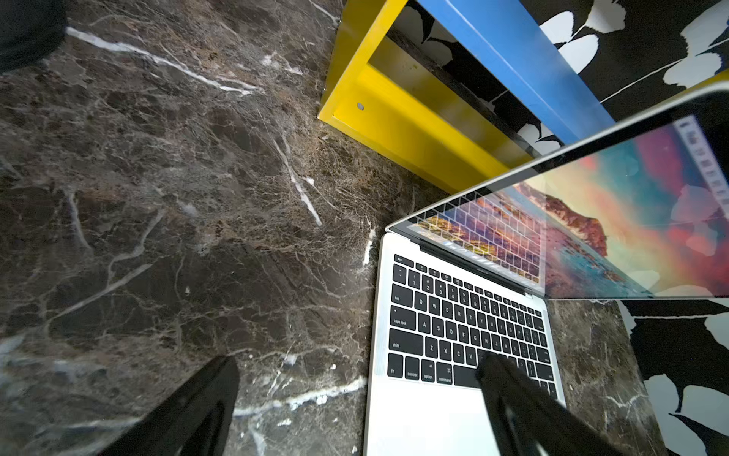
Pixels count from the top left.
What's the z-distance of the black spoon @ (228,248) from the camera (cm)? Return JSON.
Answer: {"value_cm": null}
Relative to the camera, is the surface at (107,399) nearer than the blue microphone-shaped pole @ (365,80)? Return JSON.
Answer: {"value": null}
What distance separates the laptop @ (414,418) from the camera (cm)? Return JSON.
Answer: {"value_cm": 20.7}
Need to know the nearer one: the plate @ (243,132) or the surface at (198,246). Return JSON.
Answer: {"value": null}
